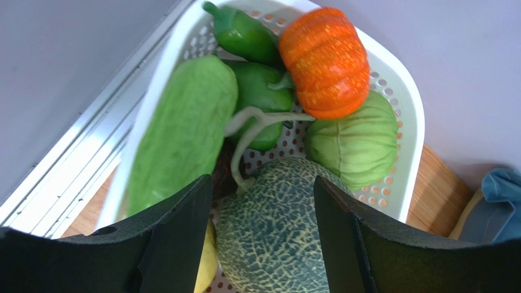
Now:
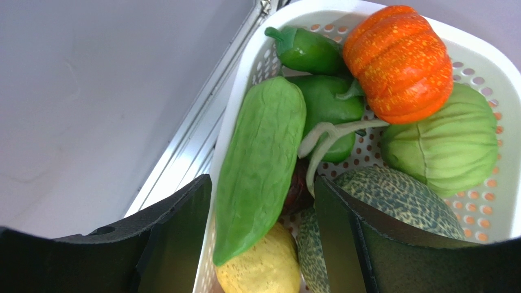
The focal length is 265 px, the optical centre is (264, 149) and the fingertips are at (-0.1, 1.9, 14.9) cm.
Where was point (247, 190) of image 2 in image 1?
[166, 169]
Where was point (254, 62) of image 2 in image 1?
[188, 36]
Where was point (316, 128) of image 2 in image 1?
[244, 110]
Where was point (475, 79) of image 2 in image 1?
[386, 89]
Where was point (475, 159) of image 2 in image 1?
[379, 157]
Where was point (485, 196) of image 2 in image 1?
[383, 191]
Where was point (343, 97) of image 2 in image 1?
[274, 87]
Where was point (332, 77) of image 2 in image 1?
[266, 67]
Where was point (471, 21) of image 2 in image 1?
[386, 36]
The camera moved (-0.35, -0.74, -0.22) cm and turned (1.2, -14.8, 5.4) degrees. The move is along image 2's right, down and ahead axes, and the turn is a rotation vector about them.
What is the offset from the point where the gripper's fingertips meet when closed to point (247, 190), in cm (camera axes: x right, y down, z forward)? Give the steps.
Same point in image 1: (166, 169)
Lens distortion: small
Corrected for the turn = (166, 169) rotated by (-1.2, 14.8, -5.4) degrees = (241, 179)
Shift in y = 179 - 190 = -11 px
Pixels from centre = 179 - 149 = 30 px
Depth = (focal length * move down - pixels from centre * move ahead) / shift = (265 * (-0.74) - 30 * (-0.22)) / (-11) = (-196.1 - (-6.6)) / (-11) = -189.5 / (-11) = 17.2 cm
Right of the camera = (x - centre x) * depth / focal length = (247 - 264) * 17.2 / 265 = -1.1 cm
Down from the camera = (y - centre y) * depth / focal length = (190 - 149) * 17.2 / 265 = 2.7 cm
From the fingertips = (right, down, depth) - fingertips = (-1.1, 2.7, 17.2) - (-0.1, 1.9, 14.9) = (-1.0, 0.8, 2.3) cm
Between the fingers? no
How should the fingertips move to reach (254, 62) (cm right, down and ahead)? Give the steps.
Same point in image 1: (188, 36)
Lens distortion: small
Corrected for the turn = (188, 36) rotated by (-1.2, 14.8, -5.4) degrees = (249, 51)
Shift in y = 51 - 62 = -11 px
Pixels from centre = 51 - 149 = -98 px
Depth = (focal length * move down - pixels from centre * move ahead) / shift = (265 * (-0.74) - (-98) * (-0.22)) / (-11) = (-196.1 - 21.56) / (-11) = -217.66 / (-11) = 19.8 cm
Right of the camera = (x - centre x) * depth / focal length = (254 - 264) * 19.8 / 265 = -0.7 cm
Down from the camera = (y - centre y) * depth / focal length = (62 - 149) * 19.8 / 265 = -6.5 cm
From the fingertips = (right, down, depth) - fingertips = (-0.7, -6.5, 19.8) - (-0.1, 1.9, 14.9) = (-0.6, -8.4, 4.9) cm
Between the fingers? no
